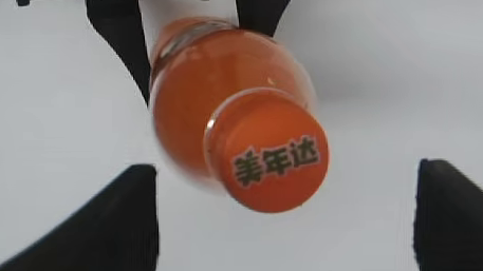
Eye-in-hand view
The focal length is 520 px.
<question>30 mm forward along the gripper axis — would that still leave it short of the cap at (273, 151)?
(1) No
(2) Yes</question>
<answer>(1) No</answer>
